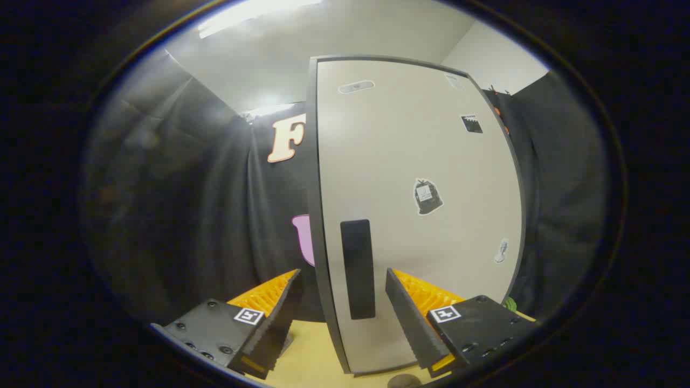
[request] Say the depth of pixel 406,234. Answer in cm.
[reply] ~18.5cm
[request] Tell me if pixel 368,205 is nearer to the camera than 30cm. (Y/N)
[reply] Y
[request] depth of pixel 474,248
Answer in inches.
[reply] ~7.0in
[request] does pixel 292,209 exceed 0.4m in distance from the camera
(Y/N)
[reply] Y
